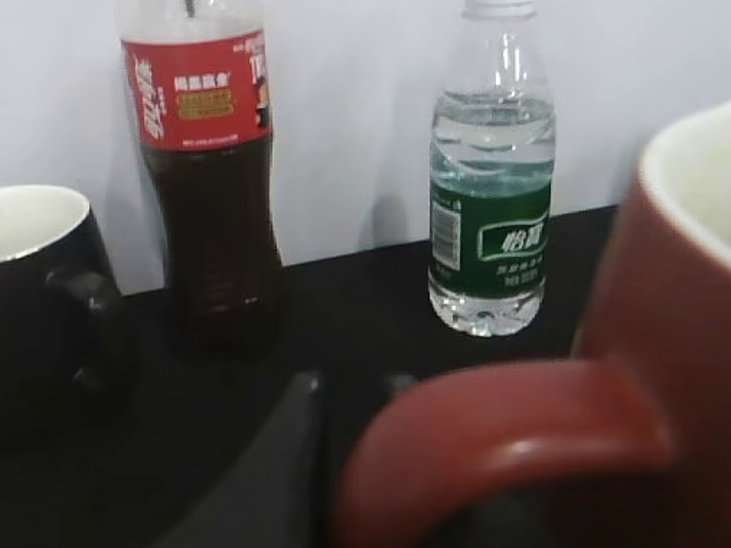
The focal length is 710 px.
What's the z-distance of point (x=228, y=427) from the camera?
30.7 cm.
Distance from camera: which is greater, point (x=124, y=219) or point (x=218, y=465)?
Point (x=124, y=219) is deeper.
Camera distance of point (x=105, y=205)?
Roughly 39.1 cm from the viewpoint.
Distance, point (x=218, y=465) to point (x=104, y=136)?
Around 19.2 cm, point to point.
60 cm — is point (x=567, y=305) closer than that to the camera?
yep
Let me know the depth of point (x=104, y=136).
Roughly 37.5 cm.
